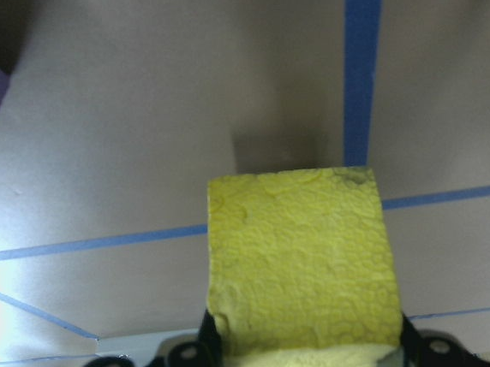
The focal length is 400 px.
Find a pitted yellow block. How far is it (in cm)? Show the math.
Position in the image: (301, 262)
Edge pixels: (209, 267), (393, 267)
Size in the image = 393 − 209 = 184 px
Real size ≈ 5.9 cm
Distance = focal length × real size ÷ size in the image = 400 × 5.9 ÷ 184 = 12.8 cm
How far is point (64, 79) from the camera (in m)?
0.13
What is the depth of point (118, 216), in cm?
20.9
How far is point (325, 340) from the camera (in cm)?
11.6
